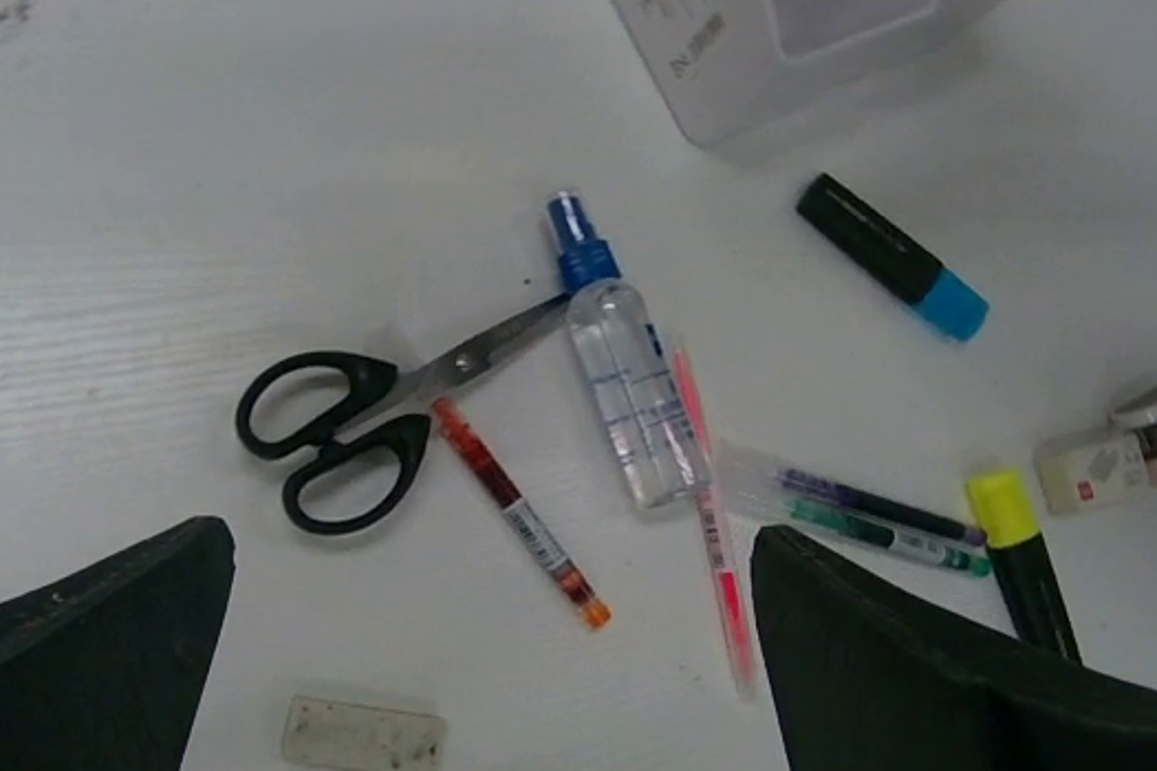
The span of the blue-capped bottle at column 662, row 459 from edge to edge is 31 mm.
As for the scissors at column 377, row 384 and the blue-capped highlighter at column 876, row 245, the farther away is the blue-capped highlighter.
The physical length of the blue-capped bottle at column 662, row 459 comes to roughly 128 mm.
